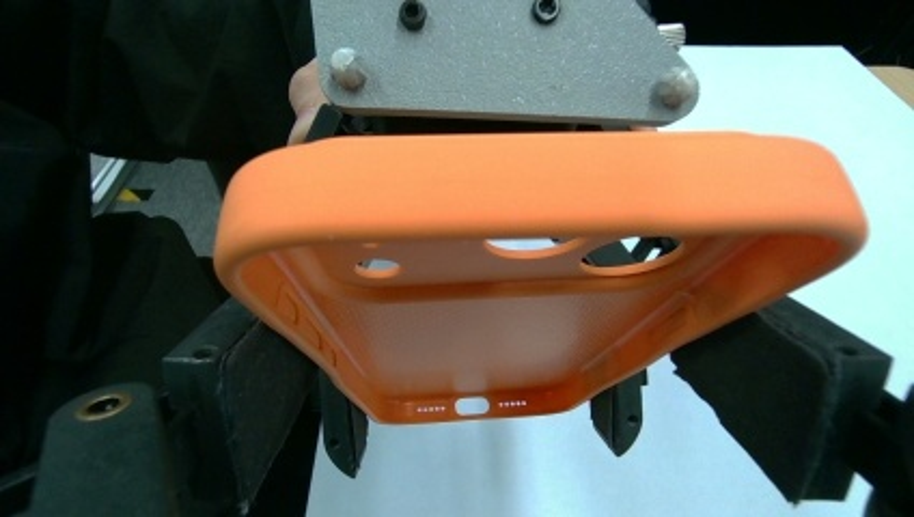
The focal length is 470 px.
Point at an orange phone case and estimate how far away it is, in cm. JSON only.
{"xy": [486, 328], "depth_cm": 8.6}
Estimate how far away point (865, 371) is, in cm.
6.1
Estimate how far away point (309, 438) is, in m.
0.282
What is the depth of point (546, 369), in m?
0.133
